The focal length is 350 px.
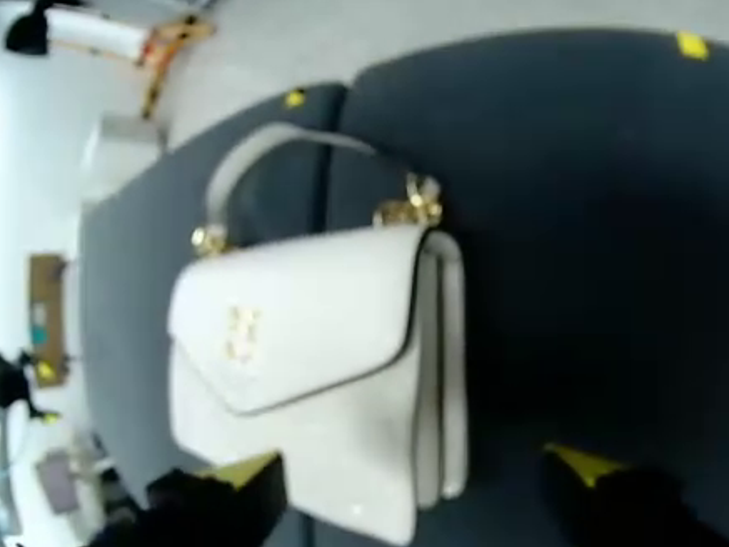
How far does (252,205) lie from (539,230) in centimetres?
21.2

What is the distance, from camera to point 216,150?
1.055ft

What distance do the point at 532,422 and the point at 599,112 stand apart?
0.15 metres

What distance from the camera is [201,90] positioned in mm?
2084

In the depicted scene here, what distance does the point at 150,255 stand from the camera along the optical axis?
415 millimetres

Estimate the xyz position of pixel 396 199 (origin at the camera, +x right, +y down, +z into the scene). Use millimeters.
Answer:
(17, -41, 191)

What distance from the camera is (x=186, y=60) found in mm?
2455

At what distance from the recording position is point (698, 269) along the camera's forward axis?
100 millimetres

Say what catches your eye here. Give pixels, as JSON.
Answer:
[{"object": "bag", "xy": [314, 374]}]

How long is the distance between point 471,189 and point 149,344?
0.44 metres

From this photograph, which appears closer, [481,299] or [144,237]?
[481,299]

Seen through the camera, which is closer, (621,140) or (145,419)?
(621,140)

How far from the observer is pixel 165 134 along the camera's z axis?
7.813 ft

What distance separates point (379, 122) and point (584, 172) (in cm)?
12.2

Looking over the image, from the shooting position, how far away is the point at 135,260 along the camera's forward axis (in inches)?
18.18

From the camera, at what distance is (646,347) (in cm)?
11.2

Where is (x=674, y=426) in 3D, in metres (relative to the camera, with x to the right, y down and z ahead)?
(0.132, 0.062, 0.098)

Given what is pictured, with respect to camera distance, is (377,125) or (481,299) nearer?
(481,299)
